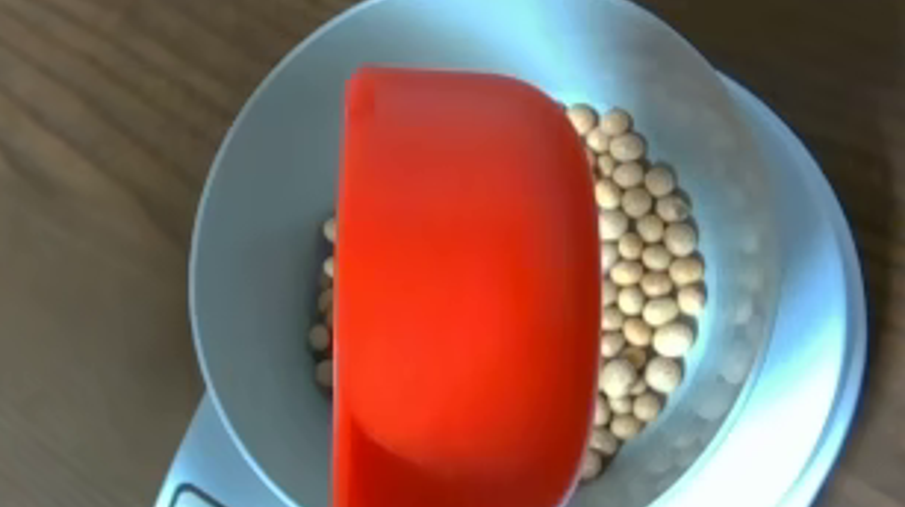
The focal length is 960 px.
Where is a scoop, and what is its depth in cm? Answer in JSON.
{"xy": [467, 257], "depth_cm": 9.1}
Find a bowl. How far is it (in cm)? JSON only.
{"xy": [535, 28], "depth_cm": 19.6}
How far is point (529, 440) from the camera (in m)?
0.091
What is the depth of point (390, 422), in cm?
8.9
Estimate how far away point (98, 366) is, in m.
0.326
